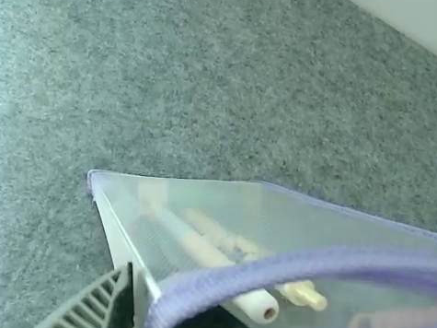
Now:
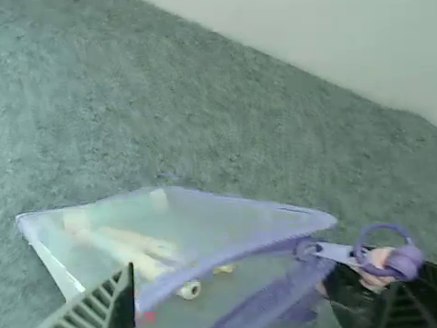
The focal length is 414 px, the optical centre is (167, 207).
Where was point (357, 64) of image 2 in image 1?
out of view
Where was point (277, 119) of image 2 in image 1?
[398, 111]
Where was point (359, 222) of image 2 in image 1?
out of view
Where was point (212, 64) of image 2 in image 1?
[333, 34]
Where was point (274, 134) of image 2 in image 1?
[392, 128]
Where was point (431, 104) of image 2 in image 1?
out of view
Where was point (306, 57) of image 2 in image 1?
out of view
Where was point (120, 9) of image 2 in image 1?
out of view
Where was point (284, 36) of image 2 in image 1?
[426, 13]
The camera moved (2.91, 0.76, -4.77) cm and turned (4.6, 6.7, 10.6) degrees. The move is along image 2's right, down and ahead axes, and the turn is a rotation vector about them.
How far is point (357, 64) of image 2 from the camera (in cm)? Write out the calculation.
Match in image 1: out of view, so can't triangulate
Depth by eye: about 50.6 cm
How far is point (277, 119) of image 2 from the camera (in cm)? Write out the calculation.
Match in image 1: (398, 111)
Lens distortion: small
Corrected for the turn = (398, 111) rotated by (-4.6, -6.7, -10.6) degrees = (318, 116)
Disparity in x = 318 - 277 = 41 px
Pixels from centre = 318 - 167 = 151 px
Depth = (focal length * move right - pixels from centre * move ahead) / disparity = (414 * 2.91 - 151 * (-4.77)) / 41 = (1204.74 - (-720.27)) / 41 = 1925.01 / 41 = 47.0 cm
